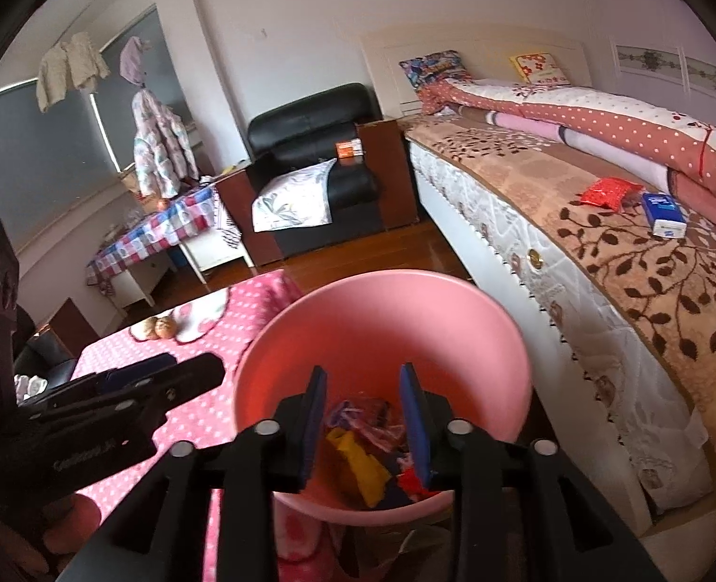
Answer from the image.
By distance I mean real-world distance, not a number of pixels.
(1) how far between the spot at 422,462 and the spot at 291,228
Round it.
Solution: ~1.41 m
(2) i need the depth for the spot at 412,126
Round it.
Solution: ~1.20 m
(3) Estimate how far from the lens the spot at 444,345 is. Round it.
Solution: ~0.29 m
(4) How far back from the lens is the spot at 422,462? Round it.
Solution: ~0.07 m
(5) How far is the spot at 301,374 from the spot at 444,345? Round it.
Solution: ~0.15 m
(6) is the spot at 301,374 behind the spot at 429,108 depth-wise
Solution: No
